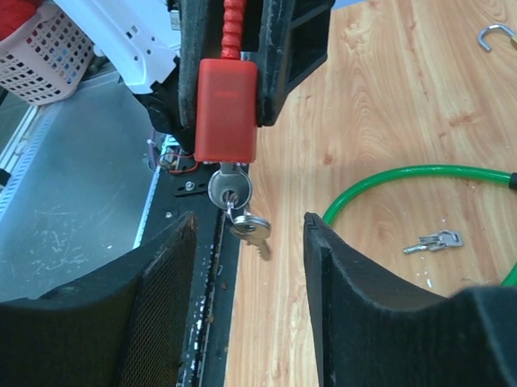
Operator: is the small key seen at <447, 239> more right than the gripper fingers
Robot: Yes
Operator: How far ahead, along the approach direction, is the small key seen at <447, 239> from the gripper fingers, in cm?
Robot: 11.6cm in the pointing direction.
